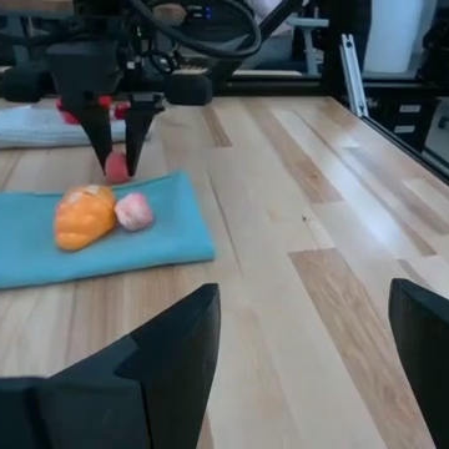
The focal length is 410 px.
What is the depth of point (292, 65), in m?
0.814
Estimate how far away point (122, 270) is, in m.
0.305
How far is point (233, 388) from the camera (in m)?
0.236
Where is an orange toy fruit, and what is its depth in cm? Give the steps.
Position in the image: (85, 207)
Edge pixels: (84, 186), (84, 246)
Apparent size = 246 − 186 = 60 px
True size ≈ 4.8 cm
Distance from the camera = focal length × true size / apparent size = 410 × 4.8 / 60 = 32.8 cm
